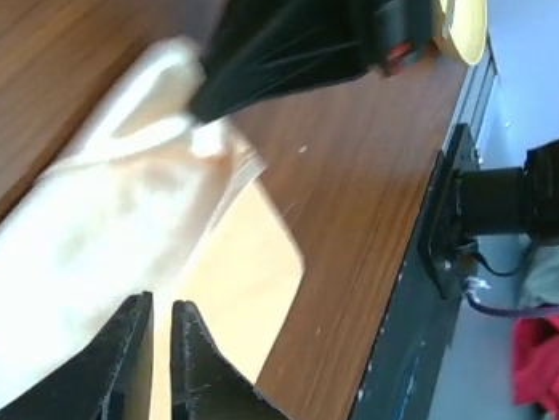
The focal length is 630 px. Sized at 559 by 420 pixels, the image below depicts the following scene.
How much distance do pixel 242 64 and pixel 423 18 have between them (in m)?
0.07

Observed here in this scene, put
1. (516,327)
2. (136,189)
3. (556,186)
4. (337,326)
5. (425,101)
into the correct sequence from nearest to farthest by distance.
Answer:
1. (136,189)
2. (337,326)
3. (556,186)
4. (425,101)
5. (516,327)

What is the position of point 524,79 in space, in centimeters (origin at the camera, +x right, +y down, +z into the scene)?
(30.8, -16.6, 83.6)

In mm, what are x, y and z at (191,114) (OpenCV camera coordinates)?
(-40, -43, 277)

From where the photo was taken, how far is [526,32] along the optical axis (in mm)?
798

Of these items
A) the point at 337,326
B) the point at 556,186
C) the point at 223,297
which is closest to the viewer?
the point at 223,297

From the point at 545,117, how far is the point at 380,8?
2.310 ft

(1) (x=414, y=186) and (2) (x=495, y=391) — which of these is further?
(2) (x=495, y=391)

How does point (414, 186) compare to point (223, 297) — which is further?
point (414, 186)

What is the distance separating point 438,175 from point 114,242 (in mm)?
434

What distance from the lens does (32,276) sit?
0.662ft

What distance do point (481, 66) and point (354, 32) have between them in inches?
22.95

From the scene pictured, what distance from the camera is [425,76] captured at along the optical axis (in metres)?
0.61

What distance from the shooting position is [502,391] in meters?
0.76

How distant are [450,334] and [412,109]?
21.2 cm

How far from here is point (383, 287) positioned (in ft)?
1.60

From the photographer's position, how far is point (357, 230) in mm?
453

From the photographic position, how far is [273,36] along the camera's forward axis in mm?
243

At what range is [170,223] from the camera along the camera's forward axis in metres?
0.27

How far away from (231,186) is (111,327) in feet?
0.60

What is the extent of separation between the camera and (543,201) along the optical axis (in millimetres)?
557

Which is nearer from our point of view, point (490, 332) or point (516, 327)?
point (490, 332)

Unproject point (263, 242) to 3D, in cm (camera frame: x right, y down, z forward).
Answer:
(-0.9, 1.7, 32.8)
